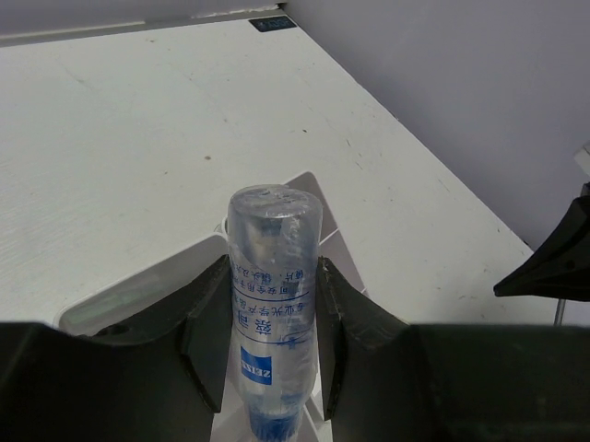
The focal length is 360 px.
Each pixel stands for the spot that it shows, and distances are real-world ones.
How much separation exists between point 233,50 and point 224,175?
0.840 feet

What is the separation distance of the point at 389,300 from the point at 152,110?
35.5 centimetres

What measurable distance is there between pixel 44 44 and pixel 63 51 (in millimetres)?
18

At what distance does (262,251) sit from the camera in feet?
0.385

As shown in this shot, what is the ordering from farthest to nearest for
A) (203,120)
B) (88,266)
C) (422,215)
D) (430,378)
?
(422,215) > (203,120) > (88,266) > (430,378)

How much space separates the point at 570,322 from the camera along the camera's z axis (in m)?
0.553

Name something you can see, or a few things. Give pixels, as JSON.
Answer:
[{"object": "clear bluish tube", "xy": [274, 231]}]

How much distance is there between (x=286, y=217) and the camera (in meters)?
0.115

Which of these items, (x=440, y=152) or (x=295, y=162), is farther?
(x=440, y=152)

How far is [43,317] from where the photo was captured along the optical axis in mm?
269

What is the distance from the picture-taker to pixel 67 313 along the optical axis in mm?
159

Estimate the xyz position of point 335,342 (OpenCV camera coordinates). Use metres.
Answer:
(0.010, 0.025, 0.077)

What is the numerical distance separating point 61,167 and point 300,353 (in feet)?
1.033

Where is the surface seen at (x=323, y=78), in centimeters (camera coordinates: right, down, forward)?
(6.1, -25.4, 62.8)

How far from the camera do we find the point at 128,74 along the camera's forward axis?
43.6cm

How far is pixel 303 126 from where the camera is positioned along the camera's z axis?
529 millimetres

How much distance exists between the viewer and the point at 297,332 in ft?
0.426
